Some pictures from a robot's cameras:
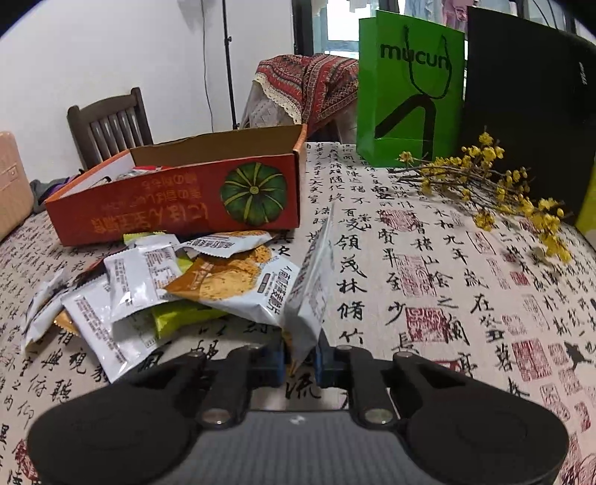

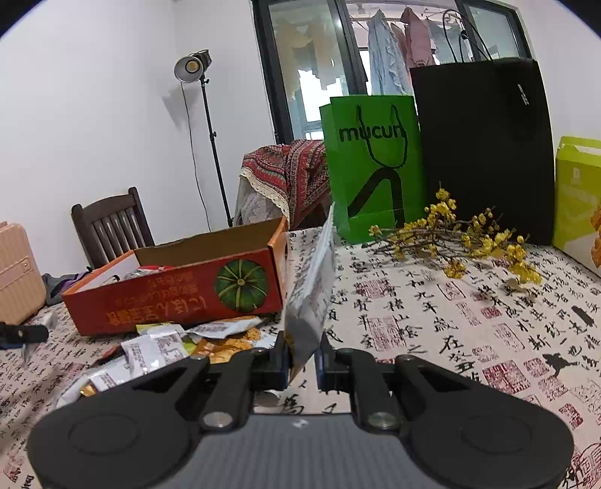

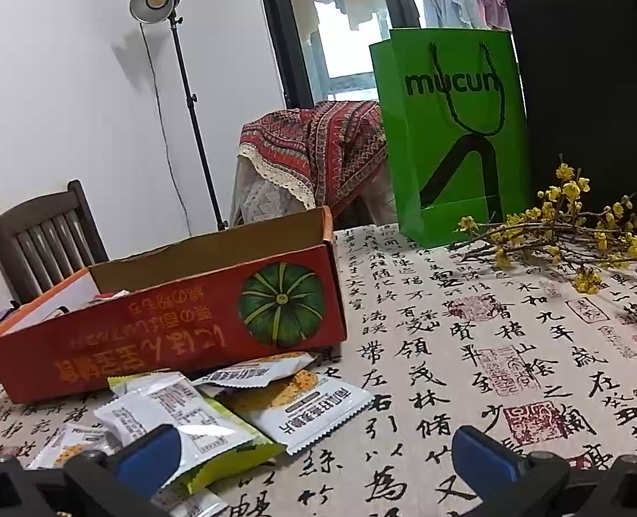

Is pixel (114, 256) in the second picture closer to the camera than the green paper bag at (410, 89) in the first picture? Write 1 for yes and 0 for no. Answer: 0
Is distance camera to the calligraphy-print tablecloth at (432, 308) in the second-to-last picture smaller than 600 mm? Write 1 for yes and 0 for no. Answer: 1
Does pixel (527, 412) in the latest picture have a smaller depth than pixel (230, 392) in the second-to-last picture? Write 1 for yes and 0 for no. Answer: 0
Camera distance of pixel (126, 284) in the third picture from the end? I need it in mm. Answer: 159
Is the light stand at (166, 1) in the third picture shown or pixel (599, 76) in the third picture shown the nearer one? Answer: pixel (599, 76) in the third picture shown
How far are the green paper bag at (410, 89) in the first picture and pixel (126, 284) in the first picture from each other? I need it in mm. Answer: 448
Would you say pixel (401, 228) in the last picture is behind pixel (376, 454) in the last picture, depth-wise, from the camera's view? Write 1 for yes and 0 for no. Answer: 1
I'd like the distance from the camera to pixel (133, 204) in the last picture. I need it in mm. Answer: 1516
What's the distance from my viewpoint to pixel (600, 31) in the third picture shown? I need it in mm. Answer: 348
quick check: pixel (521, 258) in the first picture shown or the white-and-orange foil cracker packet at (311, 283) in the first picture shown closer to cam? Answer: white-and-orange foil cracker packet at (311, 283) in the first picture shown
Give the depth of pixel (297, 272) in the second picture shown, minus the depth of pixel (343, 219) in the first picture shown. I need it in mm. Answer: 137
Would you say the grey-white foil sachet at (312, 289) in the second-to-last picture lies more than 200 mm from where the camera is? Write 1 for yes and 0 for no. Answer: 0
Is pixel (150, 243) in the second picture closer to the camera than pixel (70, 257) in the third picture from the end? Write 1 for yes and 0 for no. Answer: 0
